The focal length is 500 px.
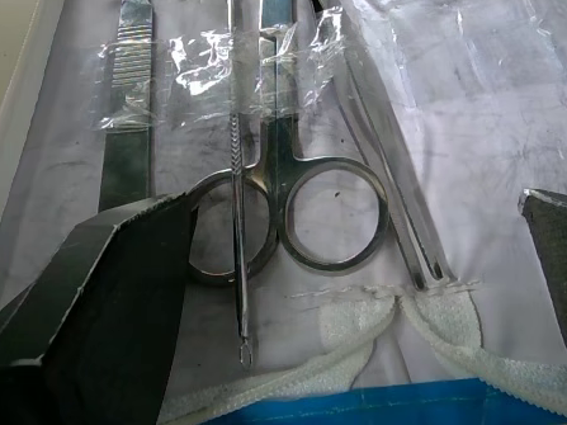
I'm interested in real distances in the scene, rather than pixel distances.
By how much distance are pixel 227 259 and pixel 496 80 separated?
76mm

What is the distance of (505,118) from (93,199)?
0.093m

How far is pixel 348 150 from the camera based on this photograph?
0.109 m

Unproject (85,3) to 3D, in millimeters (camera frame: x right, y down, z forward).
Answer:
(-60, -63, 148)

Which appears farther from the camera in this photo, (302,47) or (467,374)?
(302,47)

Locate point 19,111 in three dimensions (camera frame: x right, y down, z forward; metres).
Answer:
(-0.065, -0.025, 0.124)

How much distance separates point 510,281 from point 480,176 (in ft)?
0.076

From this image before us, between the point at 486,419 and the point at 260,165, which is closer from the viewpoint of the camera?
the point at 486,419

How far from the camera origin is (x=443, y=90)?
0.377 ft

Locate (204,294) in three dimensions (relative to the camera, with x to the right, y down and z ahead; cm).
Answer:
(-1.5, 1.6, 9.8)

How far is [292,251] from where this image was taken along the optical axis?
9.9cm

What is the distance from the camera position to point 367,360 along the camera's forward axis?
0.089 meters

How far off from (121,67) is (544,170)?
4.12 inches

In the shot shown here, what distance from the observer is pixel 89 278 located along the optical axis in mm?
63

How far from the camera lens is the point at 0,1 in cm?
15.6

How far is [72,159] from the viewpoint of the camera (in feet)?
0.383

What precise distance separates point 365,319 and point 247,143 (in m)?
0.047

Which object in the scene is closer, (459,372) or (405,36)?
(459,372)

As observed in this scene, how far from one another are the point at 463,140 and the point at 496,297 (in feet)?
0.118

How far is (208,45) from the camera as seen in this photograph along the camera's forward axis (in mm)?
131

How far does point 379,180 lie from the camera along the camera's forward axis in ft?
0.343
